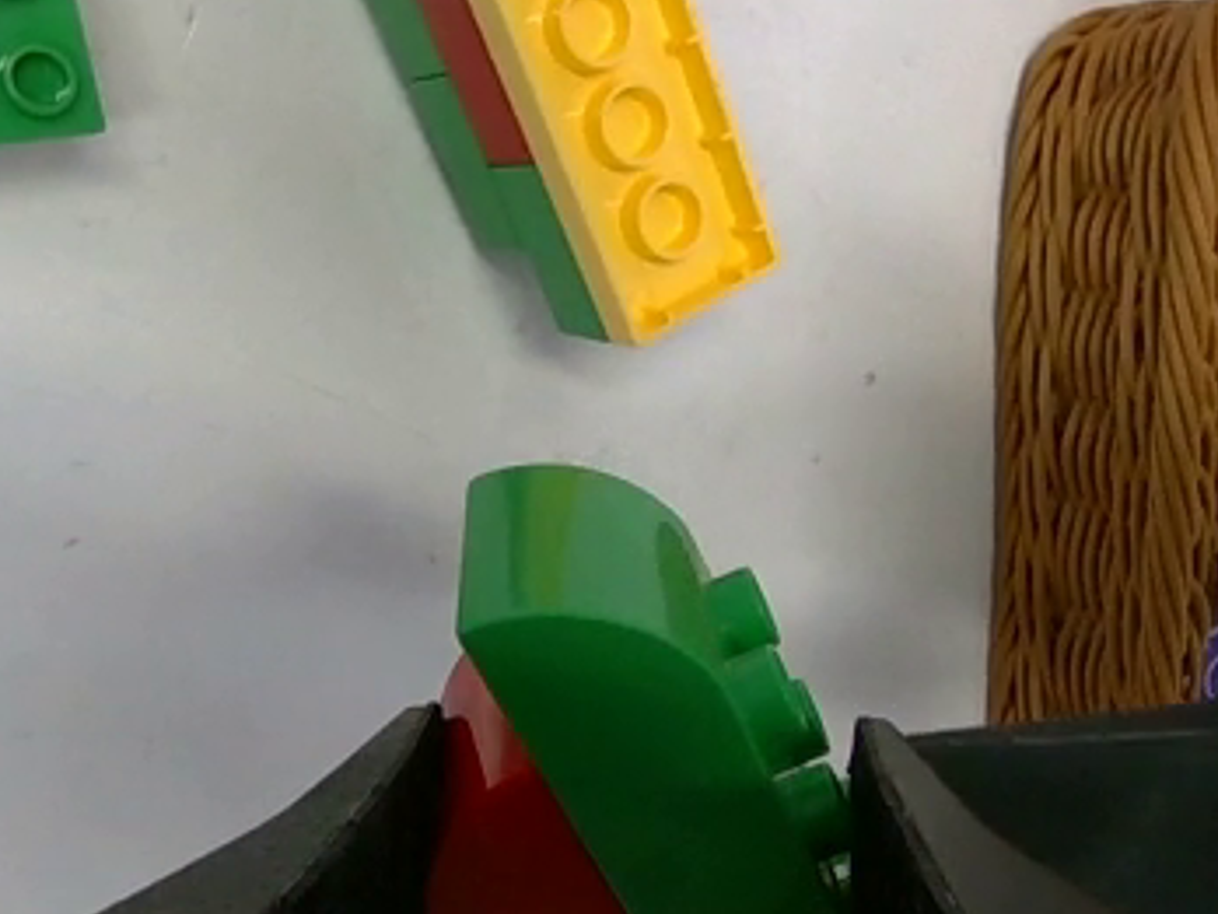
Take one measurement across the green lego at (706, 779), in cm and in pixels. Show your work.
Physical size ~ 2.7 cm
Endpoints: (588, 852), (818, 711)
Size in pixels = sqrt((818 - 588)**2 + (852 - 711)**2) = 270 px
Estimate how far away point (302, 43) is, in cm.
23.3
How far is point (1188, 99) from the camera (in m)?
0.267
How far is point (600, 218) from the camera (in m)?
0.215
